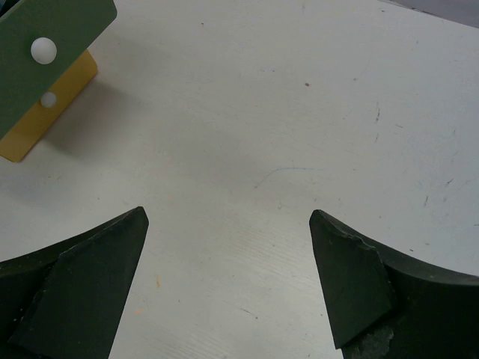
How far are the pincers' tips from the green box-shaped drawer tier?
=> 0.239 m
